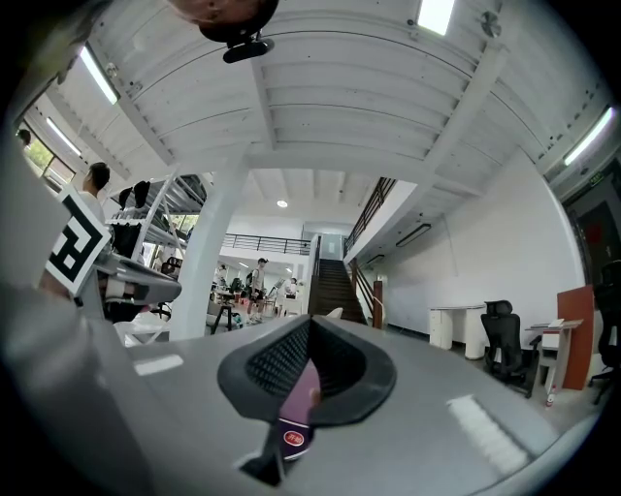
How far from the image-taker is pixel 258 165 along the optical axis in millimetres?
1676

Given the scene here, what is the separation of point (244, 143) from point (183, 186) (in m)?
1.009

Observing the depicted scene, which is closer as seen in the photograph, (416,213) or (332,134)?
(332,134)

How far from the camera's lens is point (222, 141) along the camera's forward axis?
157.3cm

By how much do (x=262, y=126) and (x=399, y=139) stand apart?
155.3cm

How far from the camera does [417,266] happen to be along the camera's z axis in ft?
10.682

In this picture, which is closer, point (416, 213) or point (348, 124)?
point (348, 124)

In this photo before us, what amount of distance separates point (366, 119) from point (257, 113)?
112.5 cm

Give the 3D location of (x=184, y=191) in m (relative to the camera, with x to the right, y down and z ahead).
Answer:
(-1.216, -0.494, 1.059)

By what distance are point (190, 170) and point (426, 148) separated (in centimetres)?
332.1

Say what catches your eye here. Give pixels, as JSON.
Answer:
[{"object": "cooker", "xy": [296, 407]}]

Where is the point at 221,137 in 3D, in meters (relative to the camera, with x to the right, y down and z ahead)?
(-1.244, -1.437, 1.502)

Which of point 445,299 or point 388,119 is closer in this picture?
point 388,119

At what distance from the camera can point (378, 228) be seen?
2964mm

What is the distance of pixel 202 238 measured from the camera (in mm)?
1127

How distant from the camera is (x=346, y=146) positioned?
5.123 feet

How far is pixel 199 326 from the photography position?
1.014 metres

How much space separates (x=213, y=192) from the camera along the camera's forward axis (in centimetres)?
131.2
